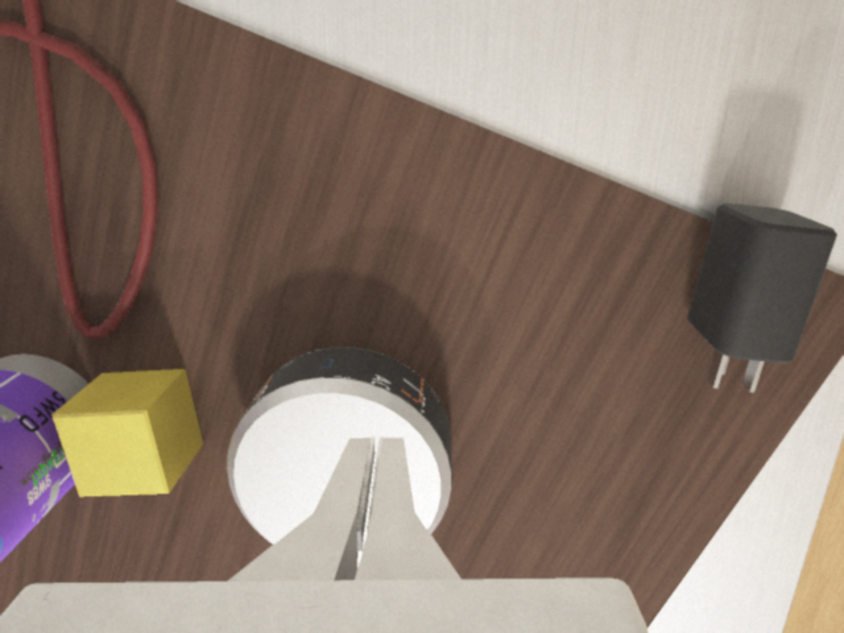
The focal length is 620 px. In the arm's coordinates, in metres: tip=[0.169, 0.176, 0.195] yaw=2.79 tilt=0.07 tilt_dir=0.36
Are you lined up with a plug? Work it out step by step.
Plug: at (757, 285)
Where the gripper would land: (413, 279)
Error right in the picture ≈ 0.109 m
Error up in the picture ≈ 0.010 m
Picture right, in the arm's axes = (cos(yaw), sin(yaw)) = (cos(2.79), sin(2.79)) = (-0.939, 0.344)
Picture up, in the arm's axes = (-sin(yaw), cos(yaw)) = (-0.344, -0.939)
Move = error right × picture right + error up × picture up = 0.109 × (-0.939, 0.344) + 0.010 × (-0.344, -0.939) = (-0.106, 0.028) m
Target = tip + move = (0.169, 0.176) + (-0.106, 0.028) = (0.063, 0.204) m
Distance to move = √((-0.106)² + 0.028²) = 0.110 m
Lined up (within 0.02 m)? 0.110 ≥ 0.02, so no
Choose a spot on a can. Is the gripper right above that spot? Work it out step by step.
Can: at (318, 427)
Where the gripper would land: (413, 279)
Error right in the picture ≈ -0.033 m
Error up in the picture ≈ -0.045 m
Picture right, in the arm's axes = (cos(yaw), sin(yaw)) = (cos(2.79), sin(2.79)) = (-0.939, 0.344)
Picture up, in the arm's axes = (-sin(yaw), cos(yaw)) = (-0.344, -0.939)
Move = error right × picture right + error up × picture up = -0.033 × (-0.939, 0.344) + (-0.045) × (-0.344, -0.939) = (0.046, 0.031) m
Target = tip + move = (0.169, 0.176) + (0.046, 0.031) = (0.215, 0.207) m
Distance to move = √(0.046² + 0.031²) = 0.055 m
Lined up (within 0.02 m)? 0.055 ≥ 0.02, so no
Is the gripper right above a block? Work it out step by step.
Block: at (129, 433)
Where the gripper would land: (413, 279)
Error right in the picture ≈ -0.102 m
Error up in the picture ≈ -0.048 m
Picture right, in the arm's axes = (cos(yaw), sin(yaw)) = (cos(2.79), sin(2.79)) = (-0.939, 0.344)
Picture up, in the arm's axes = (-sin(yaw), cos(yaw)) = (-0.344, -0.939)
Move = error right × picture right + error up × picture up = -0.102 × (-0.939, 0.344) + (-0.048) × (-0.344, -0.939) = (0.112, 0.010) m
Target = tip + move = (0.169, 0.176) + (0.112, 0.010) = (0.281, 0.186) m
Distance to move = √(0.112² + 0.010²) = 0.112 m
Lined up (within 0.02 m)? 0.112 ≥ 0.02, so no
